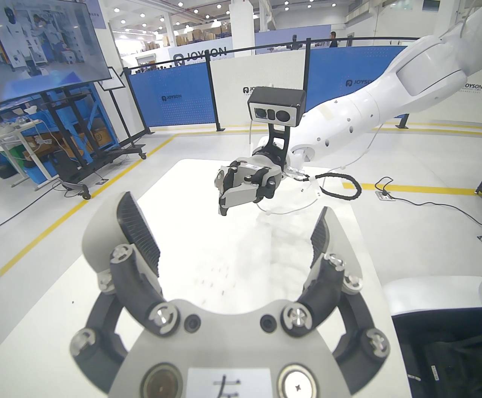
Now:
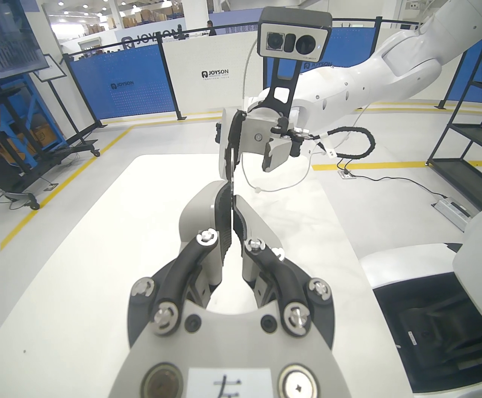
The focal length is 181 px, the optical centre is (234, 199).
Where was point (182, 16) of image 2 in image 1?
[230, 35]
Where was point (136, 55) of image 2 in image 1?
[186, 72]
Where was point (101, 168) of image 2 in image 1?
[146, 169]
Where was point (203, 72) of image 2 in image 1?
[245, 88]
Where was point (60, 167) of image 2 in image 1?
[111, 165]
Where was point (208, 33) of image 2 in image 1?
[252, 52]
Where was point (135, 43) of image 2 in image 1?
[185, 61]
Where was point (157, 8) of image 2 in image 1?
[208, 28]
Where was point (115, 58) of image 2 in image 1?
[167, 73]
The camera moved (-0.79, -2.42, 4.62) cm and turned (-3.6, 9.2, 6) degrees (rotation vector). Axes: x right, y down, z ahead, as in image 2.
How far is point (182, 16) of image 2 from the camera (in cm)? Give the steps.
In image 1: (230, 35)
Lens distortion: too large to triangulate
Depth ≈ 296.6 cm
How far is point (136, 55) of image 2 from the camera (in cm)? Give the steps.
In image 1: (186, 72)
Lens distortion: too large to triangulate
Depth ≈ 255.1 cm
